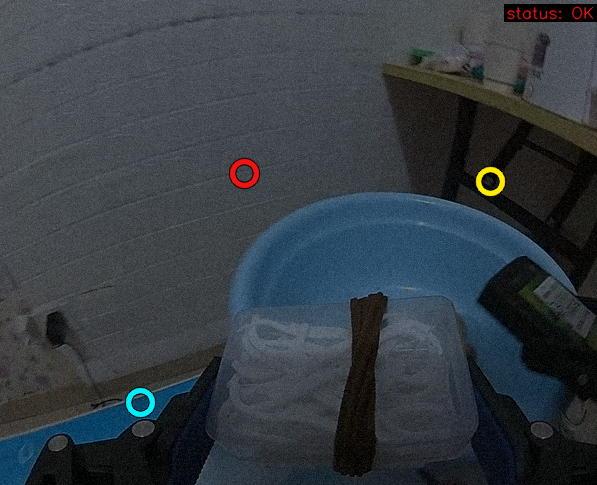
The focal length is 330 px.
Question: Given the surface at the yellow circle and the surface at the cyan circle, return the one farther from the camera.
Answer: the surface at the yellow circle

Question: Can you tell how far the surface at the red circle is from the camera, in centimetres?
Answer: 64.6 cm

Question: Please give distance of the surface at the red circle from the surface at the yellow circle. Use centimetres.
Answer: 53.1 cm

